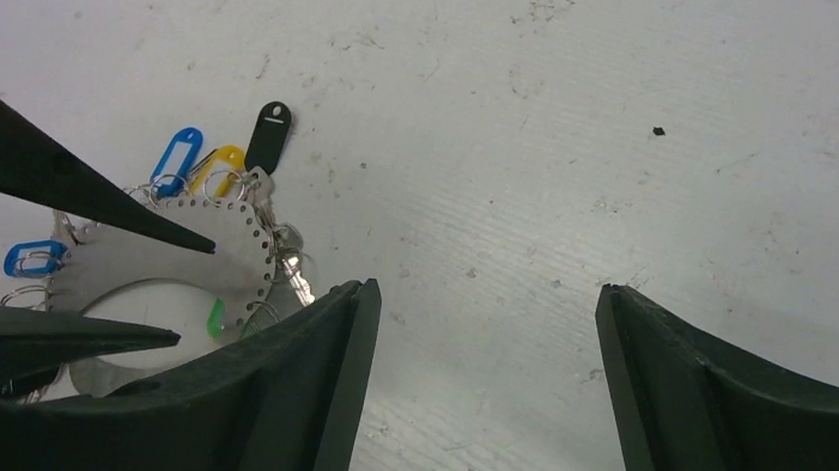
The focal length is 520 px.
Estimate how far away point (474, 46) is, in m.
0.31
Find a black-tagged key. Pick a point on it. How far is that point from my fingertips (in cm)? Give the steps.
Where the fingertips would meet: at (486, 291), depth ≈ 14.9 cm
Black-tagged key: at (273, 126), depth ≈ 31.9 cm
Forward = object depth − fingertip depth = 31.9 − 14.9 = 17.0 cm
Right of the fingertips ≈ -13.4 cm
Down from the fingertips ≈ -8.1 cm
Distance = √(forward² + right² + down²) = √(17.0² + (-13.4)² + (-8.1)²) = 23.1 cm
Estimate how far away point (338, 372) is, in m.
0.11
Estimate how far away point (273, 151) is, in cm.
31.6
